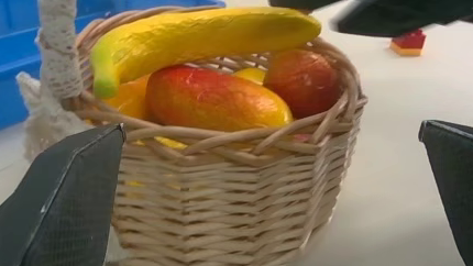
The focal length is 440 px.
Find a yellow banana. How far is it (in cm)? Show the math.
Position in the image: (138, 48)
Endpoints: (93, 67), (298, 12)
Apparent span = √((298 - 93)² + (67 - 12)²) = 212 px
Real span ≈ 12.4 cm
Depth = focal length · real span / apparent span = 440 · 12.4 / 212 = 25.7 cm
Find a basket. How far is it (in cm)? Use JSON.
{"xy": [218, 208], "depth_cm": 20.8}
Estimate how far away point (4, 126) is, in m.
0.36
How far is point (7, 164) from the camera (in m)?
0.34
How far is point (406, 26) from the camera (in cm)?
19.3
